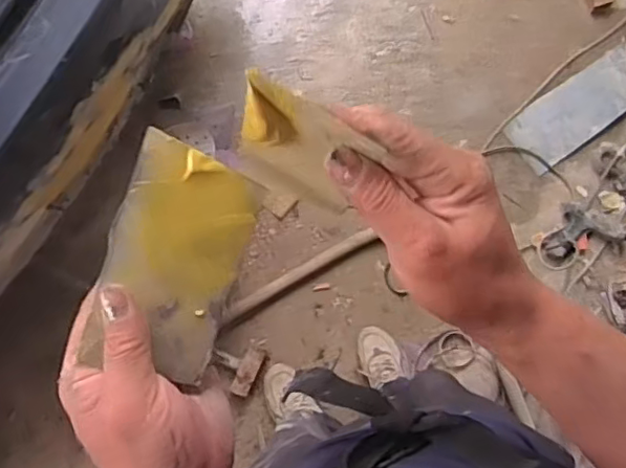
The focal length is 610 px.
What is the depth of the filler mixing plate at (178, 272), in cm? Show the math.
Edges: (229, 166), (158, 371)
True span: about 12.6 cm
Apparent span = sqrt((229 - 158)^2 + (371 - 166)^2) = 217 px
Depth = focal length * true span / apparent span = 610 * 12.6 / 217 = 35.4 cm
